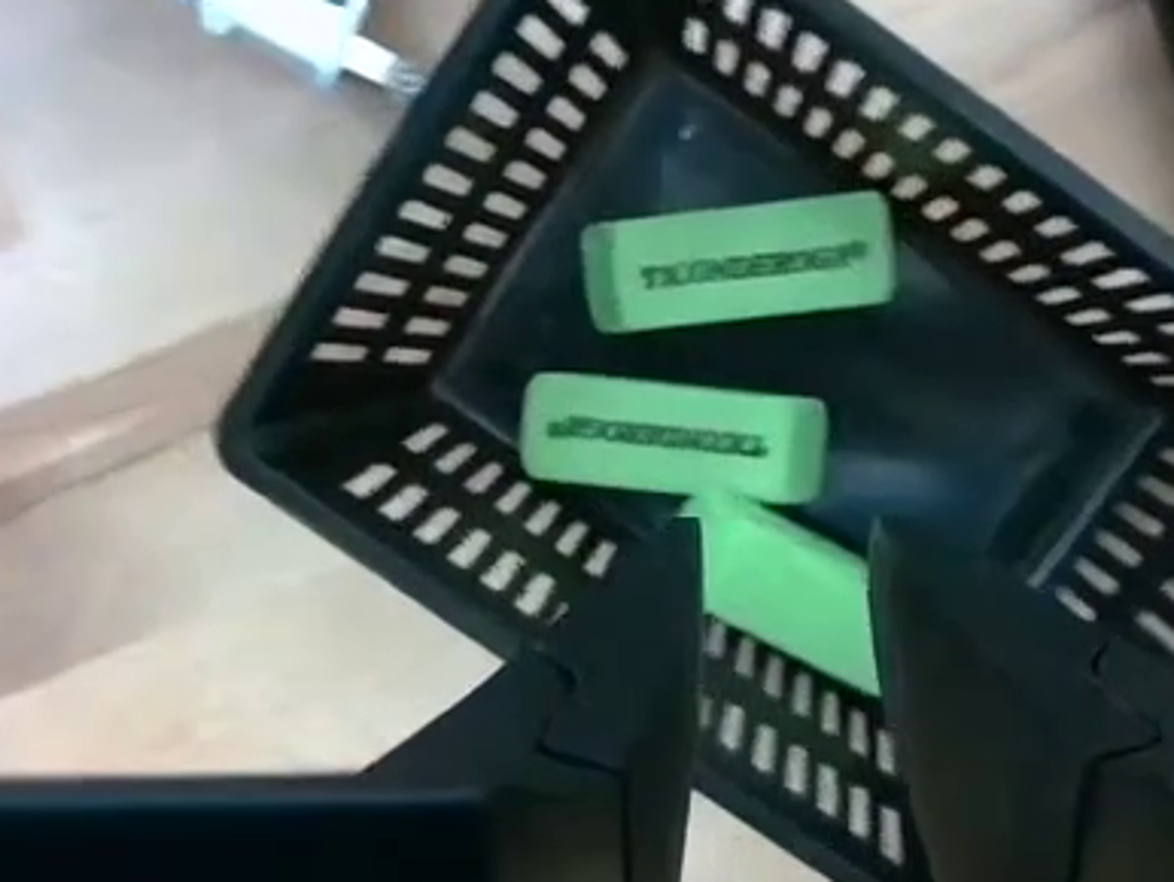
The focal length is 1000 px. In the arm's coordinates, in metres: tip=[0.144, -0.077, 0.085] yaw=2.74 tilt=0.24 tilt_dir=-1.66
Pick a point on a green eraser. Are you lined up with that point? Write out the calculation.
Green eraser: at (780, 585)
Spot straight below the gripper: (798, 440)
Offset right in the picture: about -0.003 m
Offset up in the picture: about -0.028 m
Picture right, in the arm's axes = (cos(yaw), sin(yaw)) = (cos(2.74), sin(2.74)) = (-0.920, 0.391)
Picture up, in the arm's axes = (-sin(yaw), cos(yaw)) = (-0.391, -0.920)
Move = offset right * picture right + offset up * picture up = -0.003 * (-0.920, 0.391) + (-0.028) * (-0.391, -0.920) = (0.014, 0.025) m
Target = tip + move = (0.144, -0.077) + (0.014, 0.025) = (0.158, -0.052) m
Distance to move = sqrt(0.014^2 + 0.025^2) = 0.029 m
Lined up (within 0.02 m)? 0.029 >= 0.02, so no
